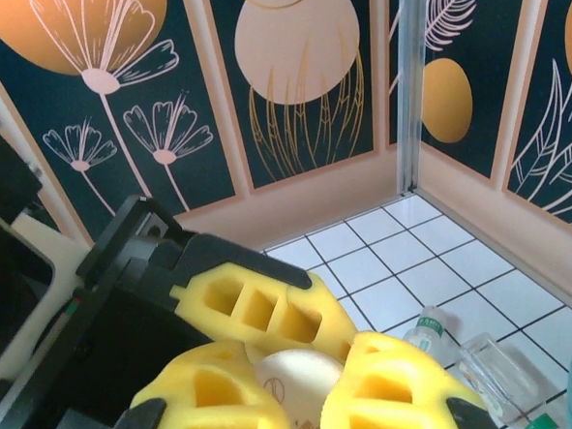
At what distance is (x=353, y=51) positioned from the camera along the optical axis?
0.777 metres

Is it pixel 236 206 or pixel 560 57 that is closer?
pixel 560 57

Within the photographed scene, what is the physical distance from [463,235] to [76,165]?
30.31 inches

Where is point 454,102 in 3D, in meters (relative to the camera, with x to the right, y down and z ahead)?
(0.341, -0.227, 0.763)

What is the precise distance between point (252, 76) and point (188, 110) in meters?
0.138

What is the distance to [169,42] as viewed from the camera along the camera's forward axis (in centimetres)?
65.2

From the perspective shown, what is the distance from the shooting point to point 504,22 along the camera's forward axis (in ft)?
1.966

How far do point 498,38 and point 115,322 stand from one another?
2.370 ft

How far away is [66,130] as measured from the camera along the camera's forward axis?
66.6cm

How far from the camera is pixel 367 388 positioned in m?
0.070

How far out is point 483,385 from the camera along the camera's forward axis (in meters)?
0.508

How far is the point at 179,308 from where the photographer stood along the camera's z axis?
0.106m

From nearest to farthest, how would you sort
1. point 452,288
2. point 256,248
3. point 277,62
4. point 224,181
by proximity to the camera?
1. point 452,288
2. point 277,62
3. point 224,181
4. point 256,248

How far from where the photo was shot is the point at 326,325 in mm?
103

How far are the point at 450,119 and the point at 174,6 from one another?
57.3cm

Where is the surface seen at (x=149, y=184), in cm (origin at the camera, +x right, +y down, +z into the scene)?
(-27.2, -6.0, 76.6)

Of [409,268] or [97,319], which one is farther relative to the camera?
[409,268]

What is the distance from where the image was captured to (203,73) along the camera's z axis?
0.697 meters

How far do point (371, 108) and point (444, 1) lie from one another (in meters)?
0.249

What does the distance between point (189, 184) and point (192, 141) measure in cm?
9.3

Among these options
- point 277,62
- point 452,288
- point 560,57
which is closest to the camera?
point 560,57

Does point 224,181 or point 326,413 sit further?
point 224,181

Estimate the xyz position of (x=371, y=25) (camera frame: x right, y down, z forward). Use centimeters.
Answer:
(17.2, -38.1, 76.2)
